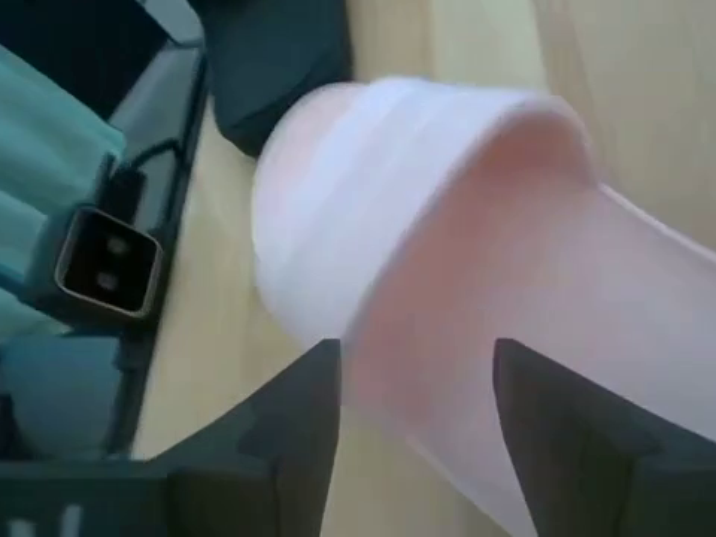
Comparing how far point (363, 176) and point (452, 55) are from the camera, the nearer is point (363, 176).
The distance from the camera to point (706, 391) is 120 millimetres.
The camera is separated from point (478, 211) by 156 millimetres.
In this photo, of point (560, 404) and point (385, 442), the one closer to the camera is point (560, 404).
